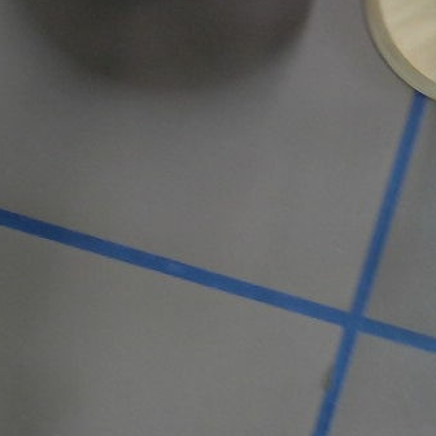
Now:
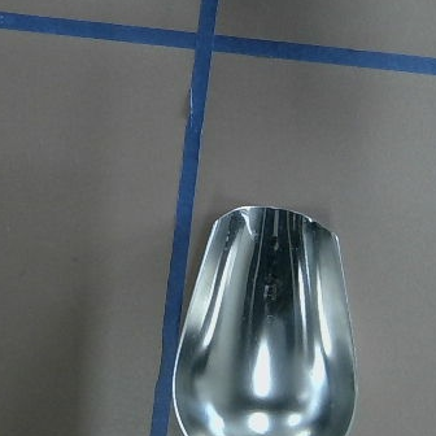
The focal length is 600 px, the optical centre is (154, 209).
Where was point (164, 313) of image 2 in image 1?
out of view
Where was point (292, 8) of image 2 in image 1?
[434, 304]
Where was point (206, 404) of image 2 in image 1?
out of view
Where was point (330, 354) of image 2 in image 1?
out of view
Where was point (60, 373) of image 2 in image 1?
out of view
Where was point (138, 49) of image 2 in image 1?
[292, 318]
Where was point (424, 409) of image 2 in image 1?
out of view
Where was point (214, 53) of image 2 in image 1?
[360, 334]
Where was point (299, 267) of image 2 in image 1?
out of view
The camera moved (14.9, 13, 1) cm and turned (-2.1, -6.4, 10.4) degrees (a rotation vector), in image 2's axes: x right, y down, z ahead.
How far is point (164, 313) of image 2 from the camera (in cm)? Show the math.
In image 1: out of view, so can't triangulate
Estimated depth ≈ 35.9 cm
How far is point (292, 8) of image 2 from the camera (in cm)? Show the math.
In image 1: (434, 304)
Lens distortion: small
Without the rotation = (434, 304) rotated by (2.1, 6.4, -10.4) degrees = (531, 226)
Disparity in x = 531 - 292 = 239 px
Pixels from centre = 531 - 154 = 377 px
Depth = (focal length * move right - pixels from centre * move ahead) / disparity = (600 * 14.9 - 377 * 1) / 239 = (8940 - 377) / 239 = 8563 / 239 = 35.8 cm
